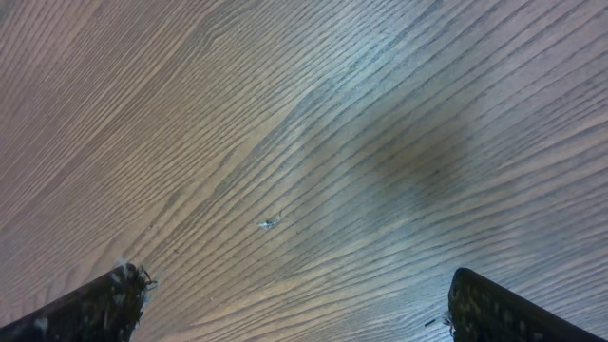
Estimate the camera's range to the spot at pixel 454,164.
around 22.1 cm

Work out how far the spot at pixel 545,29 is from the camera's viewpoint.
around 19.2 cm

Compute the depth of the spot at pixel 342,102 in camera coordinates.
around 23.5 cm

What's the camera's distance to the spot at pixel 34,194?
around 34.8 cm

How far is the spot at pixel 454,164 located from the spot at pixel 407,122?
around 4.6 cm

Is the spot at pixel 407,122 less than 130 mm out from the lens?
no

